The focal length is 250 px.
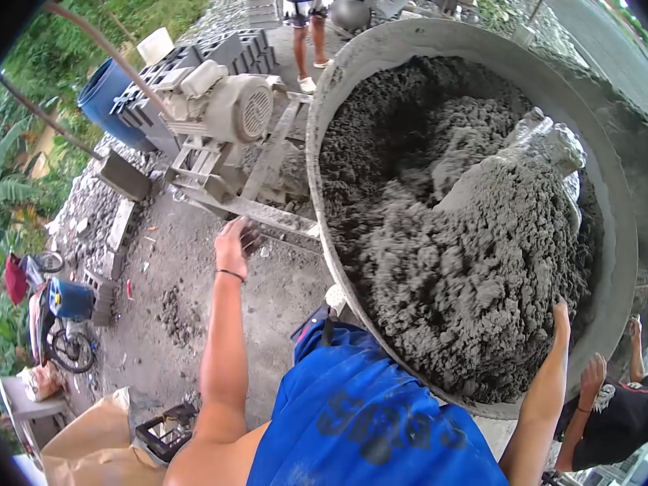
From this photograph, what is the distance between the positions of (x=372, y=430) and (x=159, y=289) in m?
1.887

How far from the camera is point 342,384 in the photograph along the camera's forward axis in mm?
270

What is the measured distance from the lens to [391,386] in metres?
0.275

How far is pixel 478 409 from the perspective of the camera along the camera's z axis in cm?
36.5

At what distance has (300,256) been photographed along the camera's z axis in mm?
1519

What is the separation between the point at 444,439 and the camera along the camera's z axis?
0.179 m

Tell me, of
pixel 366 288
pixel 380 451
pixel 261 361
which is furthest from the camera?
pixel 261 361

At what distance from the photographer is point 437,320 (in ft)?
1.299

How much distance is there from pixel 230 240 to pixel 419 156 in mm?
616

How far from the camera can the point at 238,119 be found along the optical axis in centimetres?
69.7

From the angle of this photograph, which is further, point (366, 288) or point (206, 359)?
point (366, 288)

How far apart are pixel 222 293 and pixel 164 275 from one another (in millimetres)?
1575

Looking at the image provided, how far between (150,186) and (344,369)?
7.216ft

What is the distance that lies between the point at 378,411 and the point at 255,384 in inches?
57.37

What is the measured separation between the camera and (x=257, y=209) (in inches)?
39.93

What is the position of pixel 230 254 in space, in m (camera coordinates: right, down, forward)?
(-0.169, 0.021, 0.431)

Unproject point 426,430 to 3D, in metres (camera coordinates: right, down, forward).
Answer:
(0.106, 0.198, 0.194)

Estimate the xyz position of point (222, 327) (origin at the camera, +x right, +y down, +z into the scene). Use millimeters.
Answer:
(-176, 143, 388)

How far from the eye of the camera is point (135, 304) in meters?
1.534

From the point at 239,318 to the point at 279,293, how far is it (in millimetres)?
1084

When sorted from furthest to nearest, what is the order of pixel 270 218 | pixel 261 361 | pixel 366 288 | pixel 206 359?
pixel 261 361, pixel 270 218, pixel 366 288, pixel 206 359

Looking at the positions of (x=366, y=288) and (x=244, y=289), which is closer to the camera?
(x=366, y=288)
